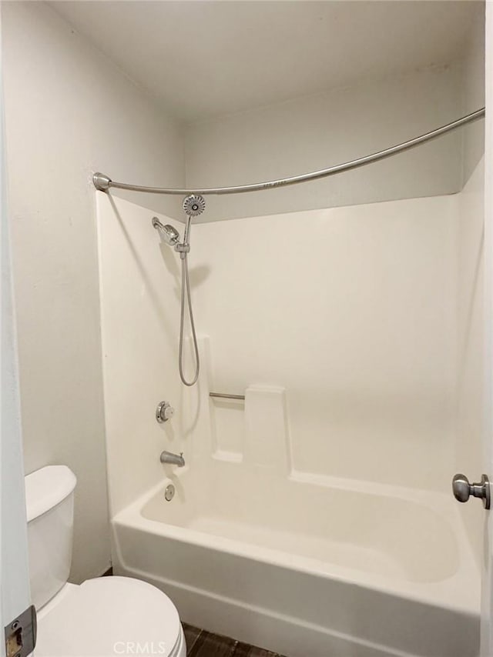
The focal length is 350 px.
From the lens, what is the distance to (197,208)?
167cm

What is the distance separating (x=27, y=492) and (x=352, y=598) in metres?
1.11

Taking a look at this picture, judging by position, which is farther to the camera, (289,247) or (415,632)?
(289,247)

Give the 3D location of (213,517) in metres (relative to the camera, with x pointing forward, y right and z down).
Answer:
(2.00, -0.19, 1.08)

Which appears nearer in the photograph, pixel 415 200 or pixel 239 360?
pixel 415 200

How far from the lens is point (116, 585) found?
114cm

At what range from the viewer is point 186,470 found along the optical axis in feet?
6.40

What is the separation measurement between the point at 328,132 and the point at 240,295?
99 cm

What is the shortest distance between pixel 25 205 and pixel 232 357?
4.14 feet

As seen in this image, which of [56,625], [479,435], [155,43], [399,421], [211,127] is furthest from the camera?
[211,127]

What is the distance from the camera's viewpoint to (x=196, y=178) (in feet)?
7.08

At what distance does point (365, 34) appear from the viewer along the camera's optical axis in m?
1.46

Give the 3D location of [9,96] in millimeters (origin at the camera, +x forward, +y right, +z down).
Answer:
(1154, -785, -770)

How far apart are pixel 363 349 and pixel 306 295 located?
0.41 m

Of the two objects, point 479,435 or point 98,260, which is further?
point 98,260

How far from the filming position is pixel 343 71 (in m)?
1.69

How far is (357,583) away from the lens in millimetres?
1150

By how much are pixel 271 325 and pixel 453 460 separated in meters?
1.11

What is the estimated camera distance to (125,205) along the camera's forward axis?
1627 mm

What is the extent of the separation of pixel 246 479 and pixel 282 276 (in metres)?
1.17

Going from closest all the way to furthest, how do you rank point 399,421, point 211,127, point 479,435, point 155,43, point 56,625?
point 56,625 → point 479,435 → point 155,43 → point 399,421 → point 211,127

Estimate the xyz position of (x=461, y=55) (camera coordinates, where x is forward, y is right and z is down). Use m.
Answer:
(1.57, 0.97, -1.23)

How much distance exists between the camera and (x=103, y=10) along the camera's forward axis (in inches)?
51.6
